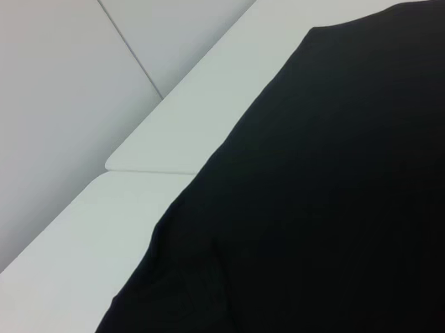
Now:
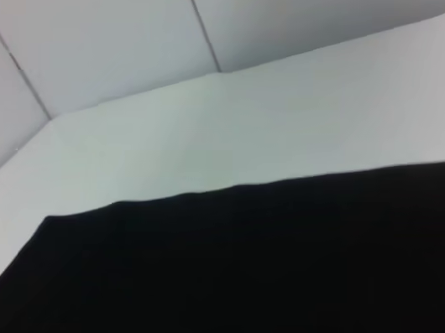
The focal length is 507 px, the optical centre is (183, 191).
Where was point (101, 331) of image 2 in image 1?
[403, 171]
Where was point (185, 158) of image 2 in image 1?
out of view
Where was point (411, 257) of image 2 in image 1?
out of view
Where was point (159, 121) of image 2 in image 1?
out of view
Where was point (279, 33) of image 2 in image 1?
out of view
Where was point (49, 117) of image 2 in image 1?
out of view
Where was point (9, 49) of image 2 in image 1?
out of view
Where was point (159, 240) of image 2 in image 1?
out of view
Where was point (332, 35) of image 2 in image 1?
out of view
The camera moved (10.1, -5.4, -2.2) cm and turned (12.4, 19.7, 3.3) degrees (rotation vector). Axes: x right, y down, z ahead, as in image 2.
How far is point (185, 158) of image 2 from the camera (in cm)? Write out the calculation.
In image 1: out of view, so can't triangulate
Depth by eye: about 67.2 cm
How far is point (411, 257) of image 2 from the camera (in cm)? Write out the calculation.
In image 1: out of view, so can't triangulate
Depth by eye: about 37.7 cm
